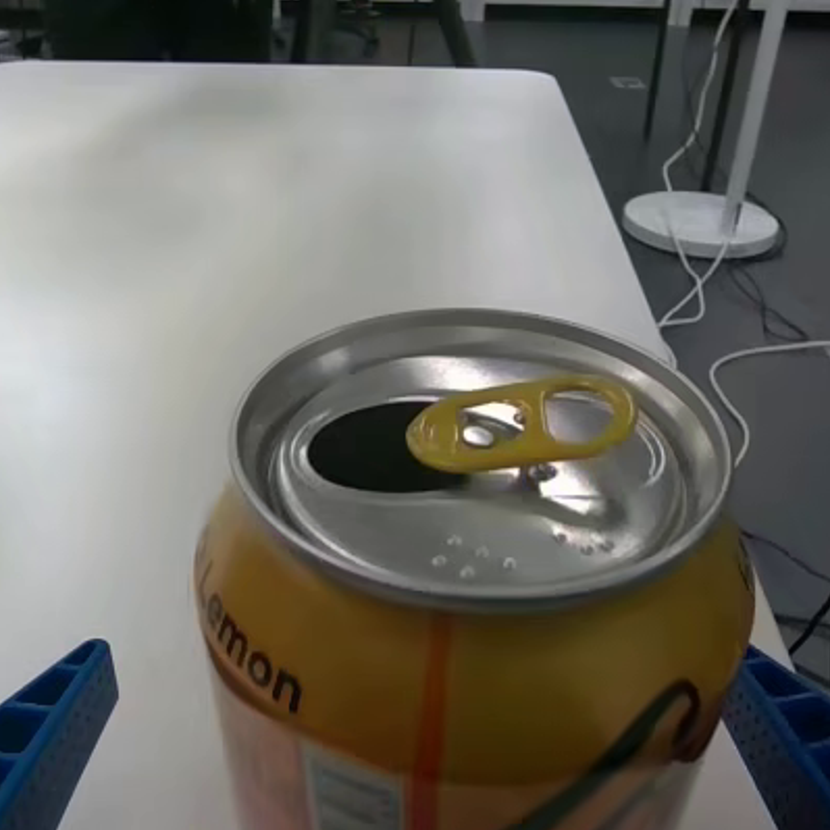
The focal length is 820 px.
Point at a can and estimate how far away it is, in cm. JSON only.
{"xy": [464, 654], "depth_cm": 7.3}
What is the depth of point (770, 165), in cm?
300.7
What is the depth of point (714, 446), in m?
0.088
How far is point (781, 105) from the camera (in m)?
3.774
